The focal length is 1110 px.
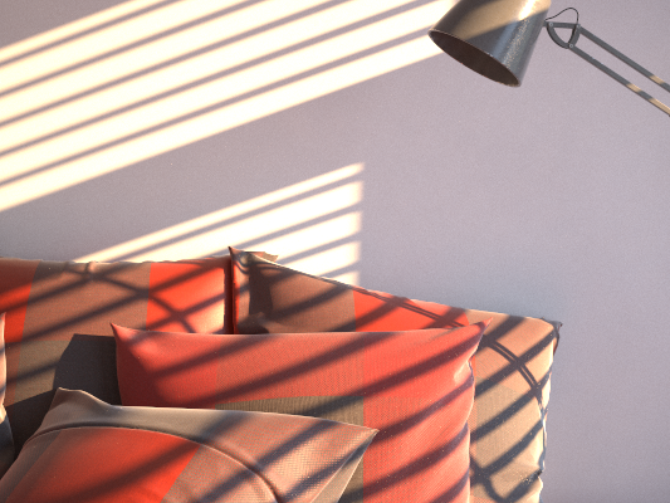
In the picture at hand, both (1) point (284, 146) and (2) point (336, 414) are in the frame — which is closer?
(2) point (336, 414)

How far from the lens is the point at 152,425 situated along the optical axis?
184 centimetres

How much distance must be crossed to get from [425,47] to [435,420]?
3.09ft

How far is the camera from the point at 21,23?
2.56 meters

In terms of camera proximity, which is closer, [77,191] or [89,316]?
[89,316]

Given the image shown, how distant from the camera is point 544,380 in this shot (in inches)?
96.0

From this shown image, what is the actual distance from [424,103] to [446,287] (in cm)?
43

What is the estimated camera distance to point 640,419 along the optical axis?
2.68 metres

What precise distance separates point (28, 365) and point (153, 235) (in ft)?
1.70

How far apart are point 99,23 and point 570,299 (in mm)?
1272

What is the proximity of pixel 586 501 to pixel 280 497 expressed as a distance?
3.79 ft

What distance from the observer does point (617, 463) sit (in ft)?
8.85

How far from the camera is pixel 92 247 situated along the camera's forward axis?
2632 millimetres

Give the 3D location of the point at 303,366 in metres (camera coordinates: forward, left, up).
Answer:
(2.08, 0.06, -0.21)

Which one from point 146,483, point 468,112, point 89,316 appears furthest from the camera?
point 468,112

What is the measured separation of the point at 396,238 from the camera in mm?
2629

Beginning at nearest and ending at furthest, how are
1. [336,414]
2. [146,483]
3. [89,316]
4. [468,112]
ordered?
1. [146,483]
2. [336,414]
3. [89,316]
4. [468,112]

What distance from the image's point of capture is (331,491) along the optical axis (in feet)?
6.17

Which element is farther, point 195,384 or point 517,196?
point 517,196

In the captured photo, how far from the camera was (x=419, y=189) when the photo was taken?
261cm

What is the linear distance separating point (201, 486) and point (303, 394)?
360 mm

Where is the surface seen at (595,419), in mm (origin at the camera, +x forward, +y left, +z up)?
(2682, -609, -395)

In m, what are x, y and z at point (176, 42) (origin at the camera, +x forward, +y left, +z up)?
(2.57, 0.37, 0.49)
